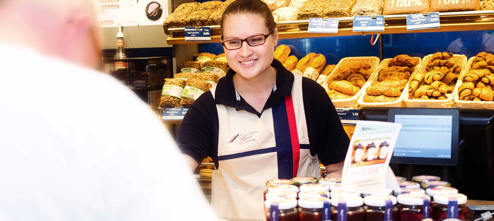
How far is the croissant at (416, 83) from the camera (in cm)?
270.5
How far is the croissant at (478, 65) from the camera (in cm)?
268.8
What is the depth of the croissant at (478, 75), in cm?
257.6
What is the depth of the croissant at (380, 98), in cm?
262.7
